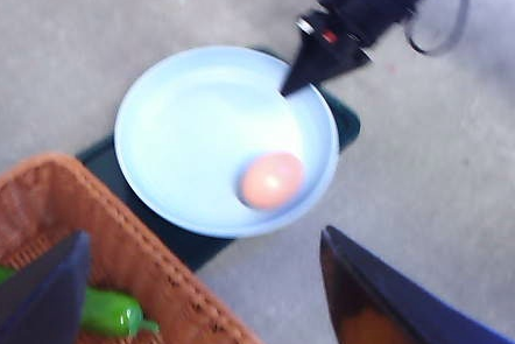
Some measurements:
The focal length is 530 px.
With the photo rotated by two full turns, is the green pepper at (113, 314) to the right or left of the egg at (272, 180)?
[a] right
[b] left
[b] left
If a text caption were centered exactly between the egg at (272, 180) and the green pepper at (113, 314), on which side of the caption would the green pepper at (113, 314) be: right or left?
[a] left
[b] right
[a] left
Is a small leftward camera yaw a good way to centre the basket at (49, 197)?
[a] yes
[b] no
[a] yes
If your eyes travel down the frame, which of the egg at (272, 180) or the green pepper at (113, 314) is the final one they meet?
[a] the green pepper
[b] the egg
[a] the green pepper
